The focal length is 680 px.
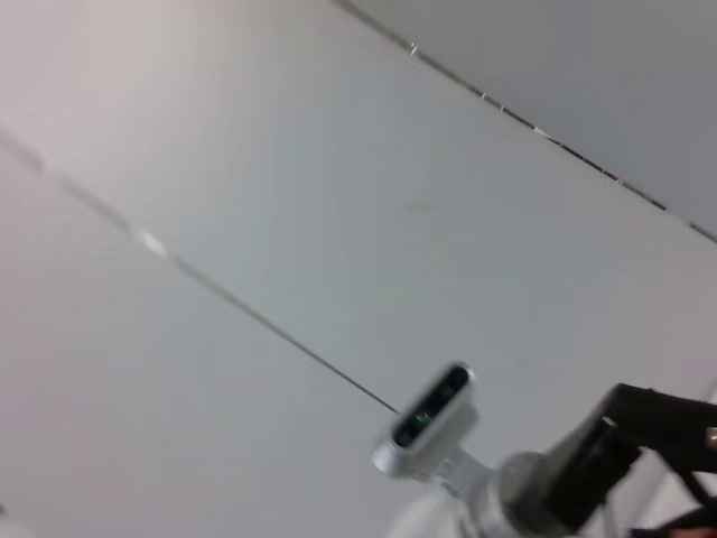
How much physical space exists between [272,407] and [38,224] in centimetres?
40.1

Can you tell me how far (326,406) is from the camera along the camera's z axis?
2.847ft

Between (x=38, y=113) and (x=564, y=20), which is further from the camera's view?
(x=38, y=113)

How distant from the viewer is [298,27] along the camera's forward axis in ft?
3.059

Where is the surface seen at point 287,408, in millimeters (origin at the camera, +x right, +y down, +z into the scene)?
(-101, 176, 870)

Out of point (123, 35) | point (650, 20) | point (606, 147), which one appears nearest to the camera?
point (650, 20)

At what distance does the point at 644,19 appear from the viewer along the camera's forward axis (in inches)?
25.46

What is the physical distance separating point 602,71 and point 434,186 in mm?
253

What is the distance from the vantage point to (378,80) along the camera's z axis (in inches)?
36.11

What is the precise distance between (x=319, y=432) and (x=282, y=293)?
18.5cm

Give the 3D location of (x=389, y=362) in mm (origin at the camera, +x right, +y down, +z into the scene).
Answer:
(30, 118, 870)

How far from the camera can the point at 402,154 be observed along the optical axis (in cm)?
90.2

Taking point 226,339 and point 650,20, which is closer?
point 650,20

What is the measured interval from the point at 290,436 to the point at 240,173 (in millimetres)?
353

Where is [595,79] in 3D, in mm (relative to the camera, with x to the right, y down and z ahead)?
(249, -208, 743)

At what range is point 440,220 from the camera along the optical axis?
0.889 metres

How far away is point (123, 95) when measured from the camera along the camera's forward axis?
0.936 meters

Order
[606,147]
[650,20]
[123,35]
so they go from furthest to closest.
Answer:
1. [123,35]
2. [606,147]
3. [650,20]

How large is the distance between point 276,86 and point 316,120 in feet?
0.240

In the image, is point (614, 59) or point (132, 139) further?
point (132, 139)

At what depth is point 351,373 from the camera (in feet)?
2.858

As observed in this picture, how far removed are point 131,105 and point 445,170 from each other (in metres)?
0.436

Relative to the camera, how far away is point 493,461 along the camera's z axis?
0.849m
